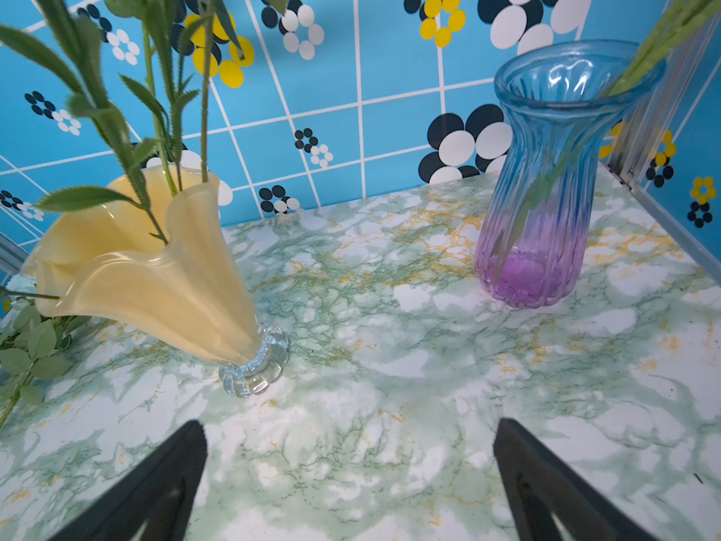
Operator: Along the gripper's forward direction, how far do the fingertips have left to the yellow vase (centimetres)?
Robot: 12.9
Operator: Do I correct left or right to get aligned with the yellow vase?
Robot: left
